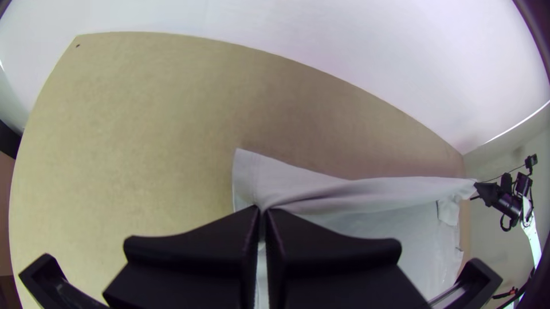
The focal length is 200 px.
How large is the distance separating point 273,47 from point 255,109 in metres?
0.109

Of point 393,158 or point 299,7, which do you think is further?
point 393,158

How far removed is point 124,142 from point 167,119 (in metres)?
0.046

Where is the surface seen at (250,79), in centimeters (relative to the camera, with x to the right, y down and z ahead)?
(-1.4, -8.9, 21.4)

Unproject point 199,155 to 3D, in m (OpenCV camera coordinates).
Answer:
(-0.056, -0.001, 0.168)

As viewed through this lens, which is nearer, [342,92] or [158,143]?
[158,143]

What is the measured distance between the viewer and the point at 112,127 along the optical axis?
0.145 meters

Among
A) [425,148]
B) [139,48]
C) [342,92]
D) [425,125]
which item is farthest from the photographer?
[425,125]

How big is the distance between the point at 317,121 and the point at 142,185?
19.8 cm

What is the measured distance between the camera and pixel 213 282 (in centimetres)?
3.7

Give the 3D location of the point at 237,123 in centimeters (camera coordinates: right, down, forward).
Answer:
(-2.4, -3.2, 19.1)

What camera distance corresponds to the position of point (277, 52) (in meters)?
0.249

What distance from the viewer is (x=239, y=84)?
20.7 centimetres

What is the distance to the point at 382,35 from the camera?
19.8cm

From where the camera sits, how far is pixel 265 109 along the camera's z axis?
8.18 inches

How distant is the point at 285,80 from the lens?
233 mm

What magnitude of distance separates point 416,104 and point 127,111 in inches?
19.99

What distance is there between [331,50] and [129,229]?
318 mm

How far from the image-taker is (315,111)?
0.764 ft

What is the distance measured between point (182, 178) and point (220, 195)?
3.5 cm

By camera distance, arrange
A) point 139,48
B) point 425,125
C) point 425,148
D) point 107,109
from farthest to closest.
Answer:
point 425,125 → point 425,148 → point 139,48 → point 107,109

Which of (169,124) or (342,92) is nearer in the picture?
(169,124)

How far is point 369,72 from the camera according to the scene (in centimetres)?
27.2
